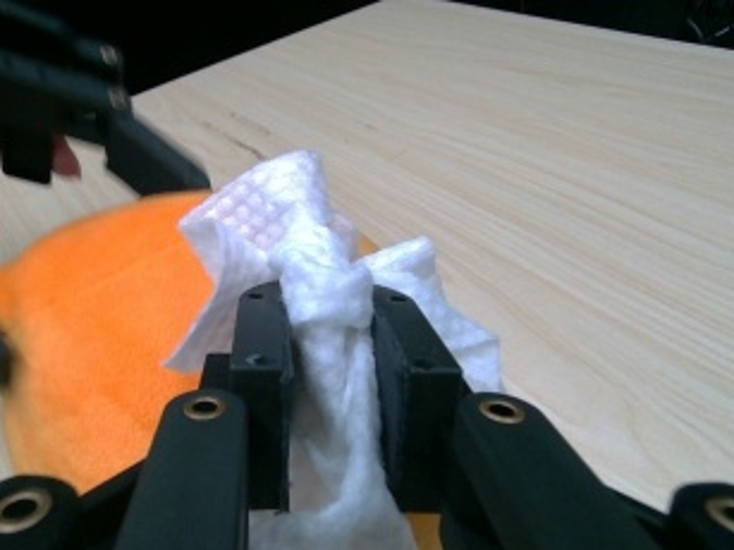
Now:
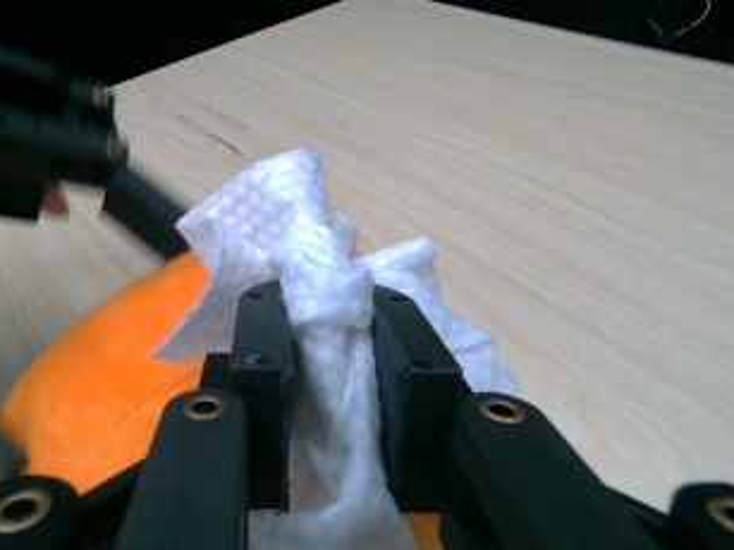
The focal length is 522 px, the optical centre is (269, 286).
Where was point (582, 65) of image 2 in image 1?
[620, 62]
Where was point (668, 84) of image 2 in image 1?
[715, 79]
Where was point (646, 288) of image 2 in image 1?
[698, 291]
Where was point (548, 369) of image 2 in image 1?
[591, 378]
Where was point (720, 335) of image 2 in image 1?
out of view
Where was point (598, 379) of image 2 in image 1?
[647, 388]
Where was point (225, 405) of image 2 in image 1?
on the gripper
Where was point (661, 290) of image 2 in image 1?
[714, 294]
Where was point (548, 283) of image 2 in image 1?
[589, 287]
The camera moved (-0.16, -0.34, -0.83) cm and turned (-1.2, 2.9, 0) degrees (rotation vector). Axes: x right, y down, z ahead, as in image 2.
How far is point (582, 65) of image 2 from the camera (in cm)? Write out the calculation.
Same point in image 1: (620, 62)
Lens distortion: small
Without the rotation = (620, 62) rotated by (1.2, -2.9, 0) degrees = (586, 56)
Parallax in y = 56 - 65 = -9 px, too small to triangulate
Estimated depth ≈ 42.4 cm
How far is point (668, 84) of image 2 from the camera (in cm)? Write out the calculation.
Same point in image 1: (715, 79)
Lens distortion: small
Without the rotation = (715, 79) rotated by (1.2, -2.9, 0) degrees = (675, 75)
Parallax in y = 75 - 84 = -9 px, too small to triangulate
Estimated depth ≈ 38.5 cm
